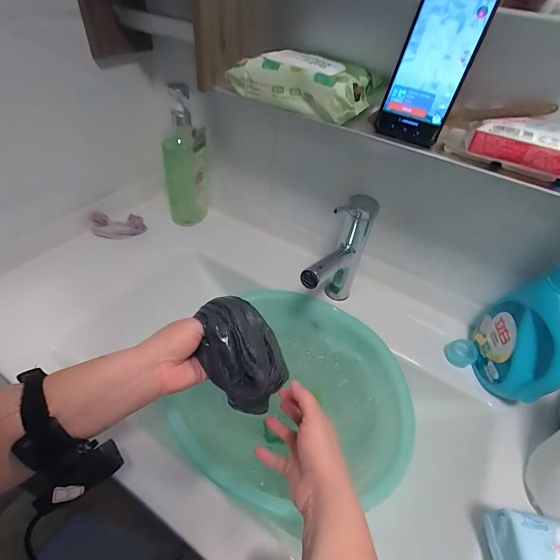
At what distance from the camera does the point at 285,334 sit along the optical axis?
0.663m

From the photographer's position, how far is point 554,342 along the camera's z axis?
43.2 cm

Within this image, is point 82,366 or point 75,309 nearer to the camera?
point 82,366

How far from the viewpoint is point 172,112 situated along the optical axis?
63.7 centimetres

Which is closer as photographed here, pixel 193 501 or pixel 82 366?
pixel 82 366

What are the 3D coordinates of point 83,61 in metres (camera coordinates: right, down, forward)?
(-0.316, -0.351, 0.547)

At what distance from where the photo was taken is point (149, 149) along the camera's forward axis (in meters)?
0.707

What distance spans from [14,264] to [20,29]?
1.215 feet

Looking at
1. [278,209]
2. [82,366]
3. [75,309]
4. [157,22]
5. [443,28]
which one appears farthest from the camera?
[278,209]

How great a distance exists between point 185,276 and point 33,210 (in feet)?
0.972

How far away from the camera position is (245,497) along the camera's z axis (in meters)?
0.417

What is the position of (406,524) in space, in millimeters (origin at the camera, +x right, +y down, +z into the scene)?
(166, 321, 446)

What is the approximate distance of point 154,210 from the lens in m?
0.776

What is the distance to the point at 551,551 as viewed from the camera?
1.087 ft

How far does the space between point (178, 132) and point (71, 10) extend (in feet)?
0.732

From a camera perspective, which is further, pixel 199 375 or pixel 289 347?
pixel 289 347

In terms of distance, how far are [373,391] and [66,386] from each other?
1.431 ft

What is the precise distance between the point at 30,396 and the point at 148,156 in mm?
560

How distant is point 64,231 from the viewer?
0.674 m

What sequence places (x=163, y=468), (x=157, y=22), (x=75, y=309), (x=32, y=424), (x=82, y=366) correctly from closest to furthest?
(x=32, y=424), (x=82, y=366), (x=163, y=468), (x=157, y=22), (x=75, y=309)

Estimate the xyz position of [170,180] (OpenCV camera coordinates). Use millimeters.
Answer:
(-236, -215, 737)

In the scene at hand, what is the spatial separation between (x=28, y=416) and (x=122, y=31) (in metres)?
0.597

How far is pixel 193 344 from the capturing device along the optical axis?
37.4cm
